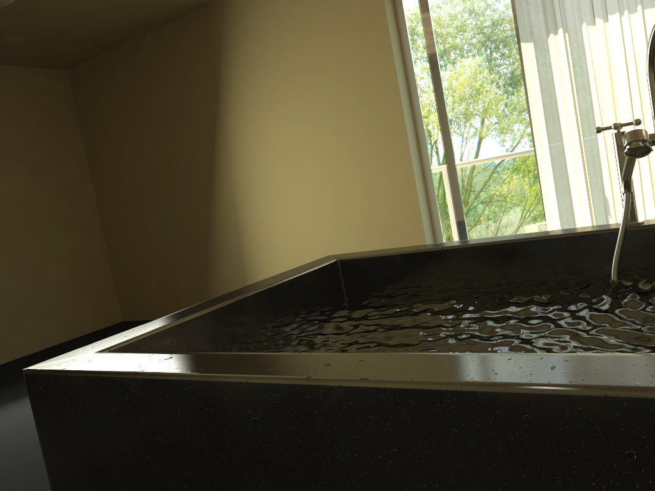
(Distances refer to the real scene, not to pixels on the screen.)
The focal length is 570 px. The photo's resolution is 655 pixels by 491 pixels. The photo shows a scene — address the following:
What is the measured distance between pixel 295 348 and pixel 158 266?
15.1 feet

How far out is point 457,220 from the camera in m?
4.06

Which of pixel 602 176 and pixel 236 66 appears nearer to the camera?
pixel 602 176

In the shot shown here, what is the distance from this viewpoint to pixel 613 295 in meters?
1.21

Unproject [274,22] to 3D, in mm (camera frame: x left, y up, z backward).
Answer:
(408, 1663, -4389)

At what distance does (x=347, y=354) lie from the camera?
2.47ft

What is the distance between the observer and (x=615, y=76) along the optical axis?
10.5ft

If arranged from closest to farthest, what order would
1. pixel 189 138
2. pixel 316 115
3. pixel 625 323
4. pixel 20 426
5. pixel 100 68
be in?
pixel 625 323 → pixel 20 426 → pixel 316 115 → pixel 189 138 → pixel 100 68

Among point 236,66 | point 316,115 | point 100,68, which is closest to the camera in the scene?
point 316,115

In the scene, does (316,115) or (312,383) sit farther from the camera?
(316,115)

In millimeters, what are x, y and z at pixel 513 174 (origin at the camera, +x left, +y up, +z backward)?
(-1249, 420, -3798)

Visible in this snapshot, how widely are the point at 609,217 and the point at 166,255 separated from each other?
3876 millimetres

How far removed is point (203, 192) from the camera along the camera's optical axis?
509cm

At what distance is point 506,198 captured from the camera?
385 cm

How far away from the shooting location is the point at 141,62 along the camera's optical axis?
523 centimetres

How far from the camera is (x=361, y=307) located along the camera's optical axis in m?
1.57

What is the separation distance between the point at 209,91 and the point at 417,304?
389cm

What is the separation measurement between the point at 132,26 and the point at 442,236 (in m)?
3.20

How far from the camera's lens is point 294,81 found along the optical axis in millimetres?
4382

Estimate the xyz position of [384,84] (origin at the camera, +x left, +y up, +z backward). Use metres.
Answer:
(-0.40, 1.07, -3.99)

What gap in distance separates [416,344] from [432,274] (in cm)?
54

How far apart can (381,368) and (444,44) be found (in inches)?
143

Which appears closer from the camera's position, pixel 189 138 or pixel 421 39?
pixel 421 39
